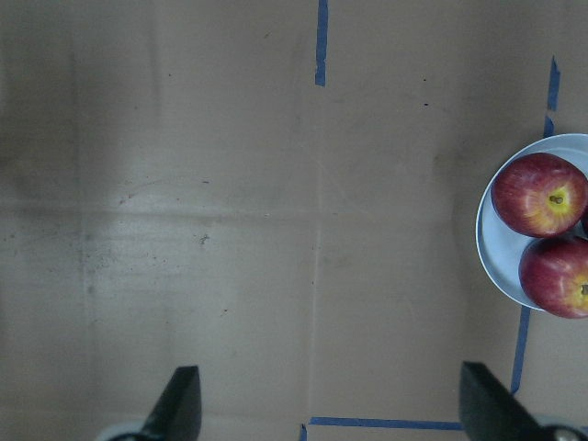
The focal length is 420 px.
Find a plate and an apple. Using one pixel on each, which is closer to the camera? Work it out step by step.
Plate: pixel (501, 245), depth ~ 45.1 cm
Apple: pixel (539, 192), depth ~ 37.6 cm
Compare the depths: 37.6 < 45.1
Closer: apple
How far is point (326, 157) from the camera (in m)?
0.44
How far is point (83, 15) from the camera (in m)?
0.42
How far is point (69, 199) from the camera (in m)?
0.45
